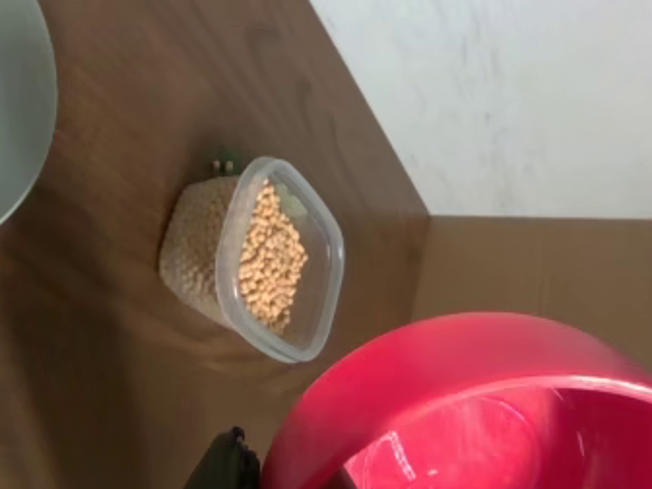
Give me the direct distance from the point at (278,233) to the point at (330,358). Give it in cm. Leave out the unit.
29.1
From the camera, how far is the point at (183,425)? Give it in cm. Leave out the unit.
47.1
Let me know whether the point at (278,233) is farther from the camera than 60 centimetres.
no
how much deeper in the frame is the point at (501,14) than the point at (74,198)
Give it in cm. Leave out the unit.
22.3
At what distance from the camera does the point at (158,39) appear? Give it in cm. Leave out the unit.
41.3
